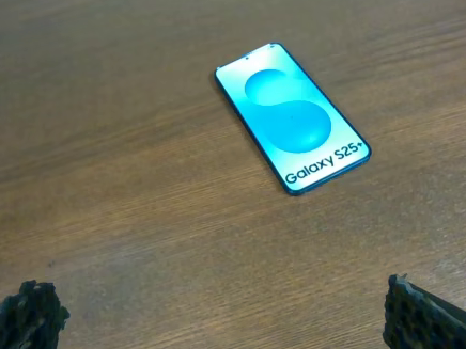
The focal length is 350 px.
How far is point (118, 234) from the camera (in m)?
0.279
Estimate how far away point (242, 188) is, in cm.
28.2
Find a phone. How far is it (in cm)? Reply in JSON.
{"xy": [313, 146], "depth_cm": 28.1}
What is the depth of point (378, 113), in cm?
29.8
